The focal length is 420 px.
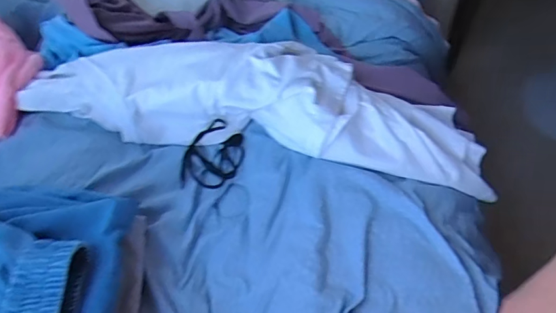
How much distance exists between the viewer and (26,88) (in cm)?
57.7

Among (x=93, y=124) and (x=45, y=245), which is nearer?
(x=45, y=245)

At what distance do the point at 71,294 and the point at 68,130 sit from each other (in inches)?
10.11

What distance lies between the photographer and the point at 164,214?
0.55 metres

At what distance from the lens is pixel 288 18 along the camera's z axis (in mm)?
662

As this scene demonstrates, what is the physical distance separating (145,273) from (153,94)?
0.764 feet

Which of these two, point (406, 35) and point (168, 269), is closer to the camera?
point (168, 269)

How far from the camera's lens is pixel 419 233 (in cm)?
50.9

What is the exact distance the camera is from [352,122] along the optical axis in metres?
0.55

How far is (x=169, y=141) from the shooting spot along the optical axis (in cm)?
61.9

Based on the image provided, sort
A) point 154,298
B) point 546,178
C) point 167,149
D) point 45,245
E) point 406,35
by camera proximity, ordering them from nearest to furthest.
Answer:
point 45,245, point 154,298, point 167,149, point 406,35, point 546,178

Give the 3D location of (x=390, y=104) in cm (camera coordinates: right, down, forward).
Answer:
(15.6, -7.3, 58.3)

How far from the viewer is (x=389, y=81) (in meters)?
0.63

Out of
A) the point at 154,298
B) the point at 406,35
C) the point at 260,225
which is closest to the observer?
the point at 154,298

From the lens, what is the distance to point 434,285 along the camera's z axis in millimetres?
477

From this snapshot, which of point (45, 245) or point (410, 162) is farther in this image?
point (410, 162)

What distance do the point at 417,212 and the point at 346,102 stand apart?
6.72 inches

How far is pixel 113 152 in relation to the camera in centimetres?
58.7

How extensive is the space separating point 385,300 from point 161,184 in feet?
1.06

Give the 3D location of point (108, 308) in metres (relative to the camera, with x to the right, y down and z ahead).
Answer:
(-0.176, 0.157, 0.435)

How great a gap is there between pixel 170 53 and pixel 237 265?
0.996 feet

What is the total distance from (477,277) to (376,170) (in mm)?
173

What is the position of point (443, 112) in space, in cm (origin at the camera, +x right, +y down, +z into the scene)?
(23.7, -6.3, 60.3)
